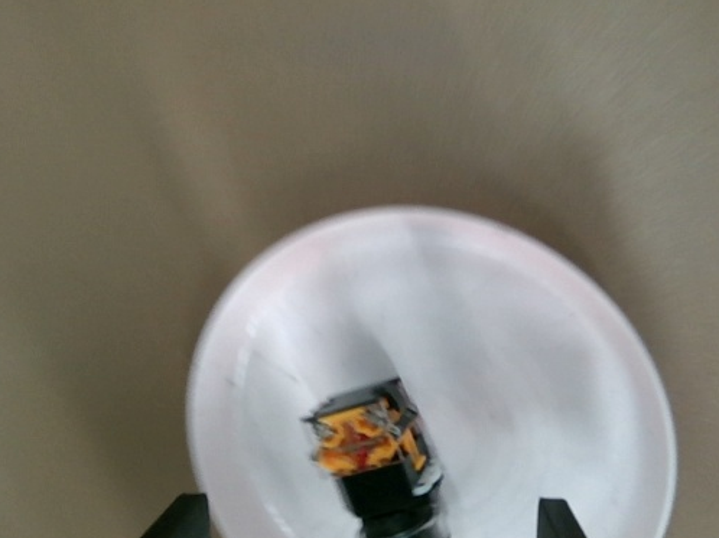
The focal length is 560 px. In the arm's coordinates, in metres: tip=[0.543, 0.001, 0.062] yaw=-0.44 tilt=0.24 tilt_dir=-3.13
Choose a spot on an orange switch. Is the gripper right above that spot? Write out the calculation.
Orange switch: at (378, 472)
Going straight down, the gripper lands at: (400, 464)
Gap right in the picture ≈ -0.007 m
Gap up in the picture ≈ -0.003 m
Picture right, in the arm's axes = (cos(yaw), sin(yaw)) = (cos(-0.44), sin(-0.44)) = (0.905, -0.426)
Picture up, in the arm's axes = (-sin(yaw), cos(yaw)) = (0.426, 0.905)
Move = gap right × picture right + gap up × picture up = -0.007 × (0.905, -0.426) + (-0.003) × (0.426, 0.905) = (-0.008, 0.000) m
New position = tip + move = (0.543, 0.001) + (-0.008, 0.000) = (0.535, 0.001) m
Distance to move = √((-0.008)² + 0.000²) = 0.008 m
Lined up (within 0.02 m)? 0.008 < 0.02, so yes
